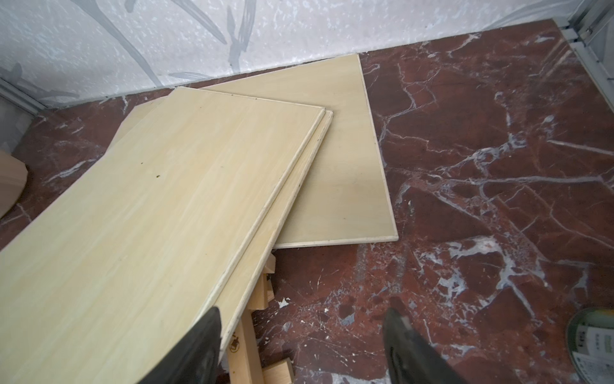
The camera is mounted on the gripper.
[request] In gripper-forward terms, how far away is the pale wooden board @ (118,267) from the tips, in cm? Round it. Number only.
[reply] 10
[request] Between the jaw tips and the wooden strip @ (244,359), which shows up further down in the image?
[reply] the wooden strip @ (244,359)
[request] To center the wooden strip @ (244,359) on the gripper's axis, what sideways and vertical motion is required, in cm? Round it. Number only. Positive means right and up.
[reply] (-6, -14)
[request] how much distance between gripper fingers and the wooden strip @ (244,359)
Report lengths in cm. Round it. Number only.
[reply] 16
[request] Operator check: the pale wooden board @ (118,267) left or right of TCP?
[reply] left
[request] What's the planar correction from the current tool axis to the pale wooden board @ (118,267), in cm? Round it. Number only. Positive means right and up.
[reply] (-19, -7)
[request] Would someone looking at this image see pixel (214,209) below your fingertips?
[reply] no
